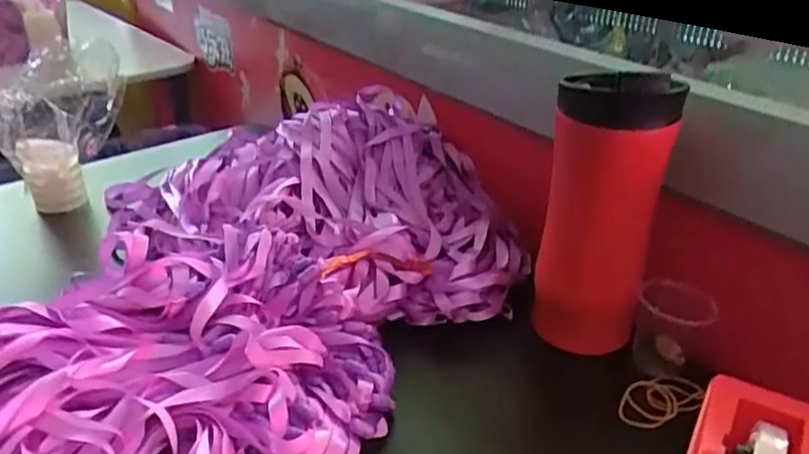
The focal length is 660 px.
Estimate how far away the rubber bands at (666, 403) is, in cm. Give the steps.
Edges: (617, 405), (702, 401)
Physical size ≈ 5.5 cm
Size in pixels = √((702 - 617)² + (405 - 401)²) = 85 px
Depth = focal length · physical size / size in pixels = 660 · 5.5 / 85 = 42.7 cm
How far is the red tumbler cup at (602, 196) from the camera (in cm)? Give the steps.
Edges: (628, 72), (560, 349)
Physical size ≈ 18.8 cm
Size in pixels = √((628 - 560)² + (349 - 72)²) = 285 px
Depth = focal length · physical size / size in pixels = 660 · 18.8 / 285 = 43.5 cm
